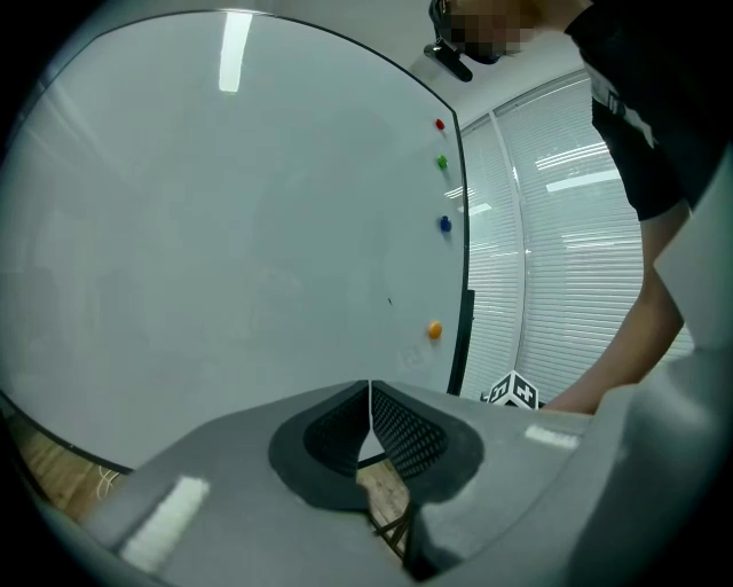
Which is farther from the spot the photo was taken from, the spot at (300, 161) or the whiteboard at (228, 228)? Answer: The spot at (300, 161)
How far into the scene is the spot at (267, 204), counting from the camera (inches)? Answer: Around 6.0 in
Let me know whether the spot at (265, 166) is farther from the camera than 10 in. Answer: No
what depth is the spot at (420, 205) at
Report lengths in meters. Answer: Around 0.252 m
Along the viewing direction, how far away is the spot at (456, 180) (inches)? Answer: Around 11.8 in
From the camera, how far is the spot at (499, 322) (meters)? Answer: Around 0.713 m
